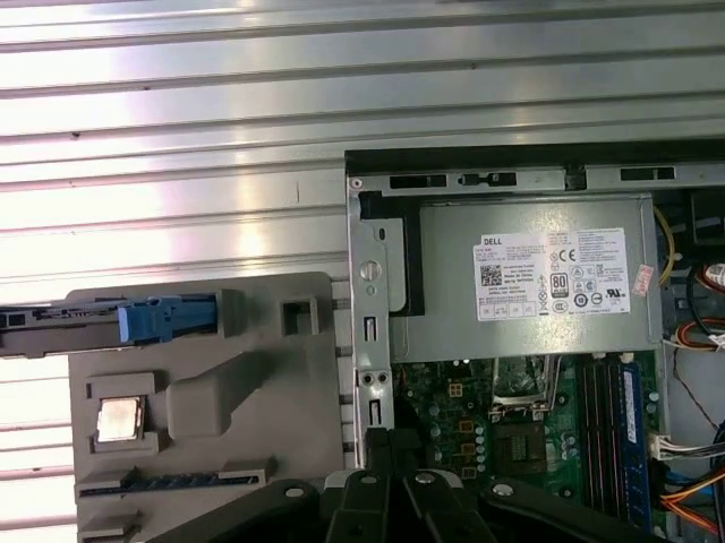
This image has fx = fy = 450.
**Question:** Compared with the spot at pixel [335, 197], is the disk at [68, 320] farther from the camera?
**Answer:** no

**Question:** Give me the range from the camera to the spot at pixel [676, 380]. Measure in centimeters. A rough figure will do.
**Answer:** 38 cm

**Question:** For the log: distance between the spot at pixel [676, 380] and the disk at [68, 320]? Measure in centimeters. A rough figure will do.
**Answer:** 45 cm

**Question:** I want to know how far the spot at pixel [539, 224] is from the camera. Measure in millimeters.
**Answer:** 223 mm

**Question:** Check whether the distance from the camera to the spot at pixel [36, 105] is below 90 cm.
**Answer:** yes

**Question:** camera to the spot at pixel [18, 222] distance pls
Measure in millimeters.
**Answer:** 376 mm

